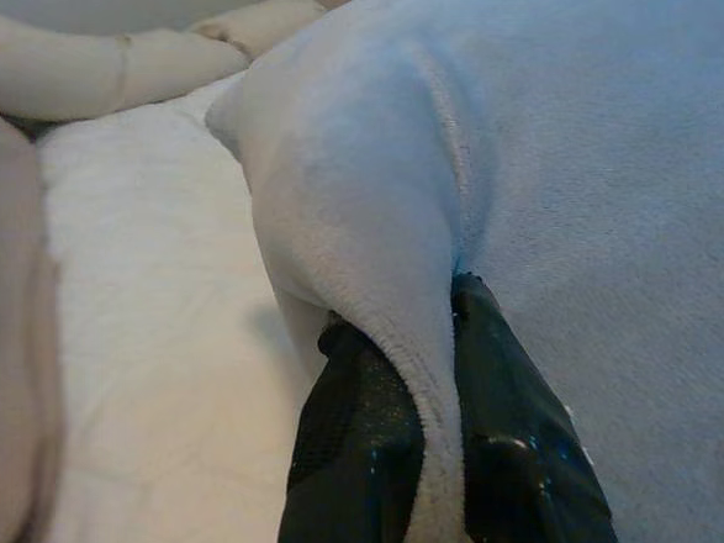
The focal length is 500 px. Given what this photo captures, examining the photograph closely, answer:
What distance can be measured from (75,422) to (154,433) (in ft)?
0.261

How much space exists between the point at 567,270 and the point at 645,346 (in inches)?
0.75

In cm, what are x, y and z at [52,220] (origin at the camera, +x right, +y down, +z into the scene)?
(-44.4, -7.3, 73.4)

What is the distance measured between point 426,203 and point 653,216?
49 millimetres

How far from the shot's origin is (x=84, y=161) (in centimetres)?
88.2

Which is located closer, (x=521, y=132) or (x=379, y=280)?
(x=379, y=280)

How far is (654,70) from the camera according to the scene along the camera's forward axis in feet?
0.384

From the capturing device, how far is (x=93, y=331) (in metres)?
0.520

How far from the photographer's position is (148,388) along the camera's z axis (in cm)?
44.8

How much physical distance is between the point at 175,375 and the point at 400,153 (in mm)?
417

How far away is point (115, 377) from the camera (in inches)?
18.30

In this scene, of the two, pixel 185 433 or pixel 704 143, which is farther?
pixel 185 433

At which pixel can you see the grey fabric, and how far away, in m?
(556,169), 0.107 m

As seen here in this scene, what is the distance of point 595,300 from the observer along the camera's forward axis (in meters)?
0.093

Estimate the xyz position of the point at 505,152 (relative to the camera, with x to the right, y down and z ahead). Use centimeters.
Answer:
(3.1, -2.6, 10.8)

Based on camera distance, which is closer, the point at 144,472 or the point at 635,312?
the point at 635,312

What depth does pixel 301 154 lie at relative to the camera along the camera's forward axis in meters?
0.085

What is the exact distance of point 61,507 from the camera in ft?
1.237
